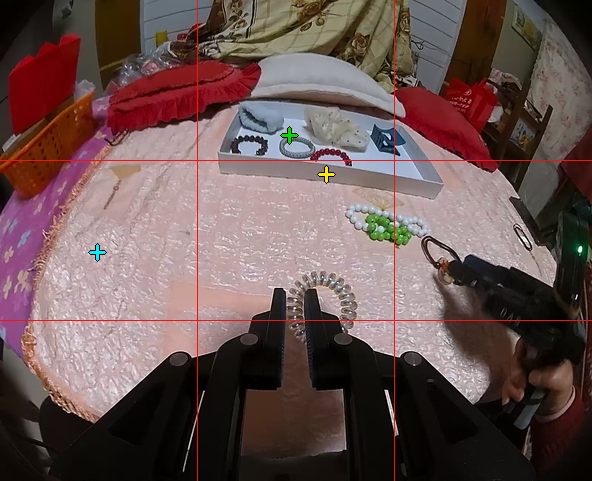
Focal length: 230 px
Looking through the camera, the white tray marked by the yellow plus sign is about 28.9 centimetres away.
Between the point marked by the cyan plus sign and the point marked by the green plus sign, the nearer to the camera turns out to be the point marked by the cyan plus sign.
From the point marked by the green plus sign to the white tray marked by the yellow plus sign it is 11.8 centimetres.
